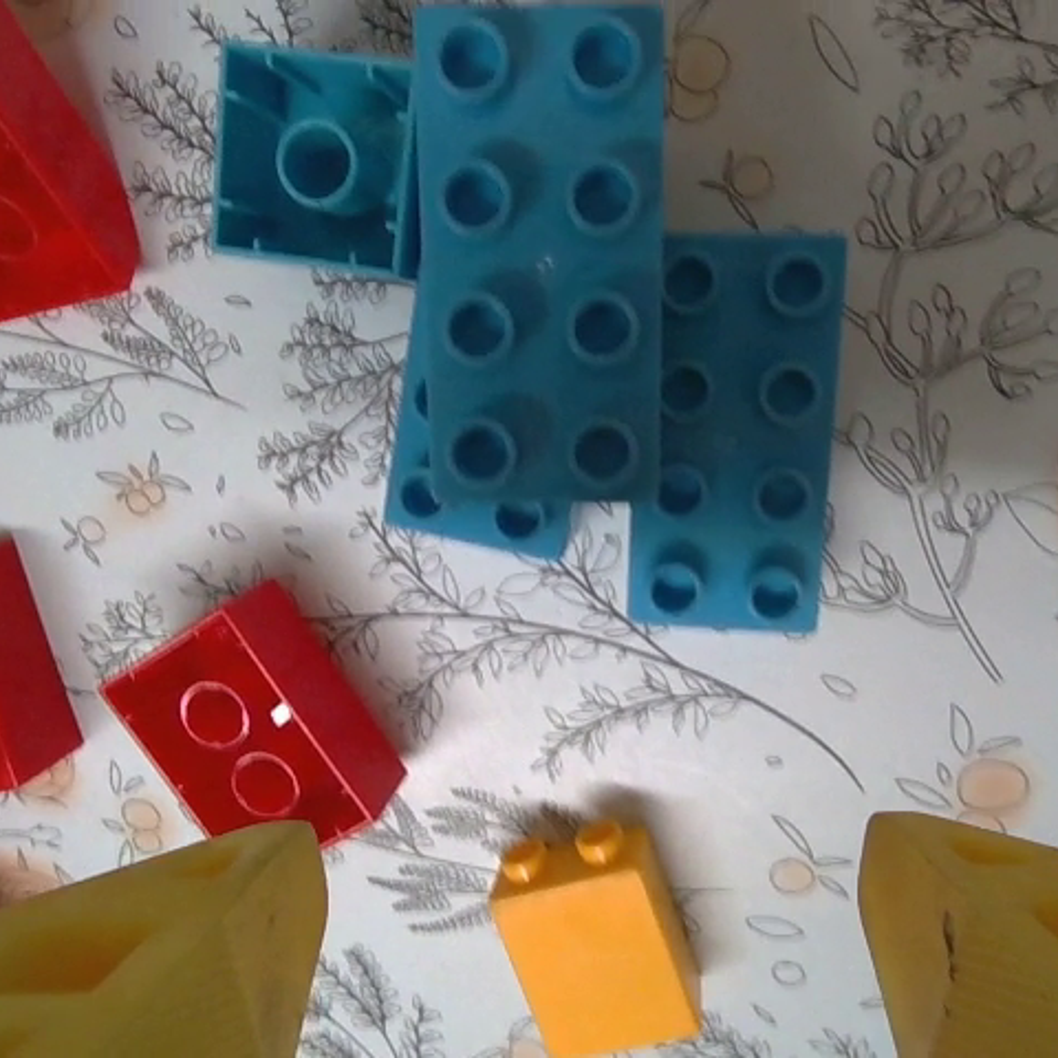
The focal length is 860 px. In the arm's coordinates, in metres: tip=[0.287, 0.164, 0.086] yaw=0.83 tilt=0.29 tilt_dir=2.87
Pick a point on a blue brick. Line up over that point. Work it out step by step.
Blue brick: at (318, 181)
Where the gripper would land: (638, 644)
Offset right in the picture: about -0.048 m
Offset up in the picture: about 0.082 m
Picture right, in the arm's axes = (cos(yaw), sin(yaw)) = (cos(0.83), sin(0.83)) = (0.675, 0.738)
Picture up, in the arm's axes = (-sin(yaw), cos(yaw)) = (-0.738, 0.675)
Move = offset right * picture right + offset up * picture up = -0.048 * (0.675, 0.738) + 0.082 * (-0.738, 0.675) = (-0.093, 0.020) m
Goal = tip + move = (0.287, 0.164) + (-0.093, 0.020) = (0.194, 0.184) m
Length of the move = sqrt((-0.093)^2 + 0.020^2) = 0.095 m
Lined up before moving (within 0.02 m)? 0.095 >= 0.02, so no
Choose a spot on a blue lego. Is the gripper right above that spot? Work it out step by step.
Blue lego: at (724, 549)
Where the gripper would land: (638, 644)
Offset right in the picture: about 0.016 m
Offset up in the picture: about 0.023 m
Picture right, in the arm's axes = (cos(yaw), sin(yaw)) = (cos(0.83), sin(0.83)) = (0.675, 0.738)
Picture up, in the arm's axes = (-sin(yaw), cos(yaw)) = (-0.738, 0.675)
Move = offset right * picture right + offset up * picture up = 0.016 * (0.675, 0.738) + 0.023 * (-0.738, 0.675) = (-0.006, 0.027) m
Goal = tip + move = (0.287, 0.164) + (-0.006, 0.027) = (0.281, 0.191) m
Length of the move = sqrt((-0.006)^2 + 0.027^2) = 0.028 m
Lined up (within 0.02 m)? 0.028 >= 0.02, so no
